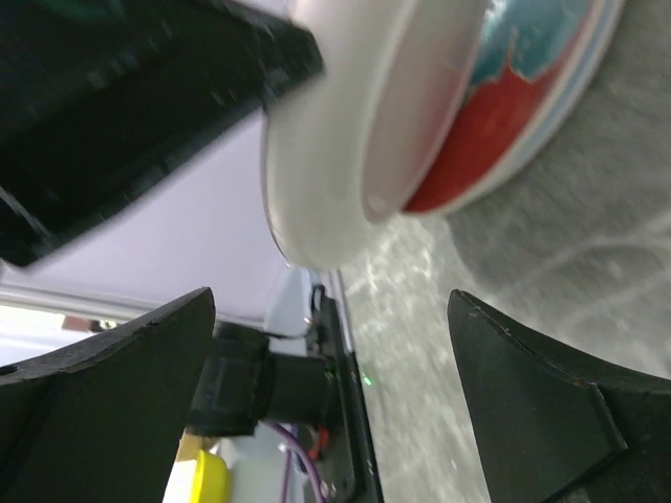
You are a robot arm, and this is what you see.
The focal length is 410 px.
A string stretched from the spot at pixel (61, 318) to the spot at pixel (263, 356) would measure 50.1 centimeters.
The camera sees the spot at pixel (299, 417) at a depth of 36.1 centimeters.
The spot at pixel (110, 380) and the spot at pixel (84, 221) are 3.4 centimeters apart.
